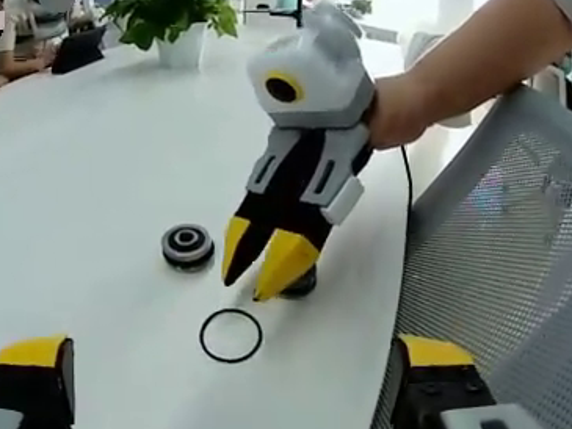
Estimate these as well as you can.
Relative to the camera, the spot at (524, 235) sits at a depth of 20.9 cm.
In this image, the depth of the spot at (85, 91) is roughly 65.5 cm.
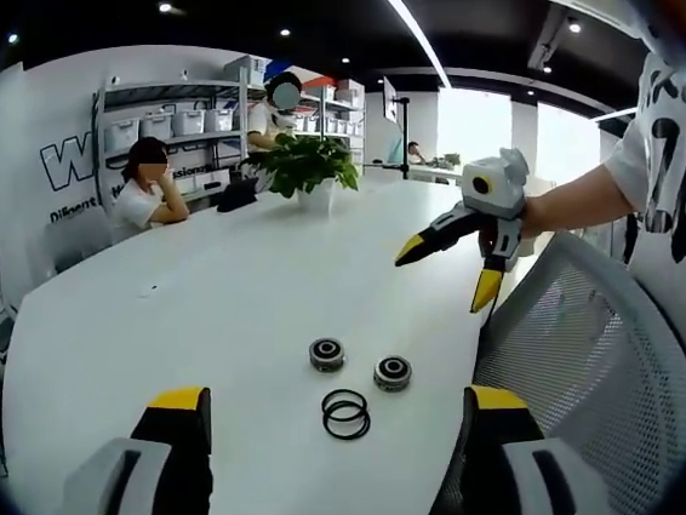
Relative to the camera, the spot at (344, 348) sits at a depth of 31.1 cm.
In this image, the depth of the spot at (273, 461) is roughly 17.1 cm.
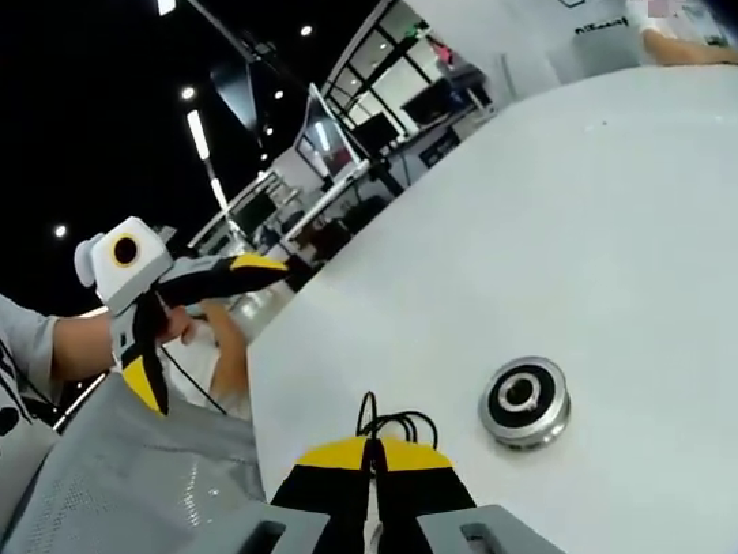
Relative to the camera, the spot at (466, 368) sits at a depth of 15.8 cm.
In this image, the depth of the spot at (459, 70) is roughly 156.8 cm.
